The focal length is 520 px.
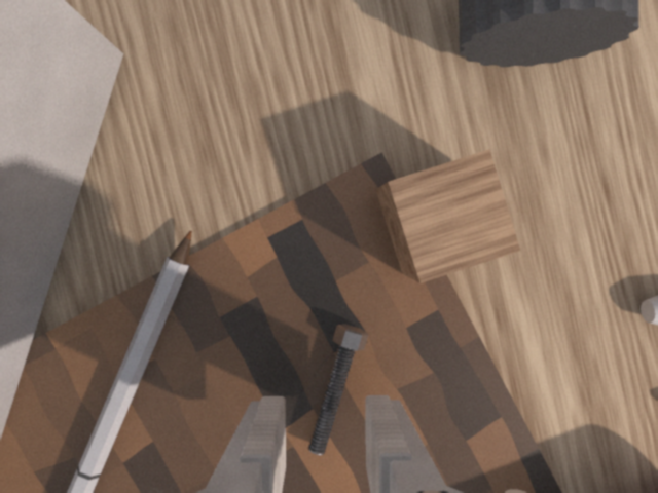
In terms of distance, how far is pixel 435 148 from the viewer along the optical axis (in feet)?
0.579

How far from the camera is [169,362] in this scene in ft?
0.572

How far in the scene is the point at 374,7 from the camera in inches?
6.86

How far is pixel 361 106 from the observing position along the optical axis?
0.175 metres

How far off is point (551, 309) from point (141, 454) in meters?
0.147

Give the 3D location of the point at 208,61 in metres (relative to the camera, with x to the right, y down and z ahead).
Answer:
(-0.040, -0.062, 0.173)

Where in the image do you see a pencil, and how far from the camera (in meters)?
(132, 369), 0.167 meters

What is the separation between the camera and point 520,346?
180 mm

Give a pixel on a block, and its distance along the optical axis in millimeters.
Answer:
(448, 218), 145 millimeters

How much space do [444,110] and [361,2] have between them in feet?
0.149

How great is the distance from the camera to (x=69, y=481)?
17.5 centimetres

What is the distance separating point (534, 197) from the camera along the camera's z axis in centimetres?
17.8

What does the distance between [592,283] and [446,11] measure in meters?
0.105

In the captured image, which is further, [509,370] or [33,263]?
[509,370]

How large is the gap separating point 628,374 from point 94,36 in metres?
0.202

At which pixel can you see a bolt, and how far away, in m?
(336, 384), 0.169 m

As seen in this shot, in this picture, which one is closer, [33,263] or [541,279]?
[33,263]

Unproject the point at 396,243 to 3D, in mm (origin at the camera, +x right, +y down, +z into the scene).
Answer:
(22, -1, 167)

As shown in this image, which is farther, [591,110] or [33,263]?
[591,110]

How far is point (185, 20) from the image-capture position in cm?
17.3
